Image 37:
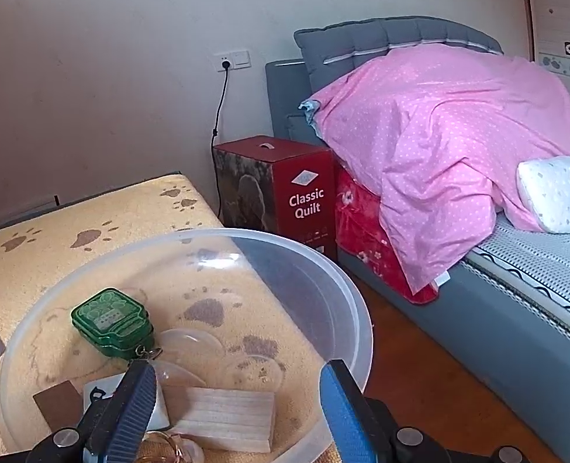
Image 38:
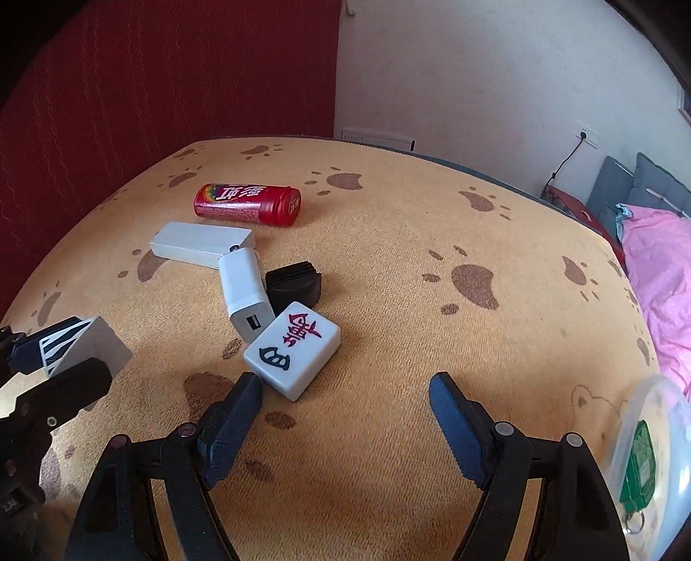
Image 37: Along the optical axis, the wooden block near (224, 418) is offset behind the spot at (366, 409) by 0.2 ft.
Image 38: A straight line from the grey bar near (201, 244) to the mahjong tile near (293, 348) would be 0.4 ft long.
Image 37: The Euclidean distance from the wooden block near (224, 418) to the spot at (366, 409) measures 0.3 ft.
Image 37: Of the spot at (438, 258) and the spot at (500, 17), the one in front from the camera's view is the spot at (438, 258).
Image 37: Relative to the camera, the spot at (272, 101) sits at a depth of 5.6 ft.
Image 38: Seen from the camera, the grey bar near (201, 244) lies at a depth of 0.5 ft.
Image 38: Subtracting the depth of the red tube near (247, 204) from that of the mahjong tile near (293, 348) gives -0.2 ft.
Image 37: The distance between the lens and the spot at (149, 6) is 4.3 ft.
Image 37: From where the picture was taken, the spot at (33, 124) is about 4.1 ft away.
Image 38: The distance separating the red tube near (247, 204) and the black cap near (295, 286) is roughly 0.3 ft.
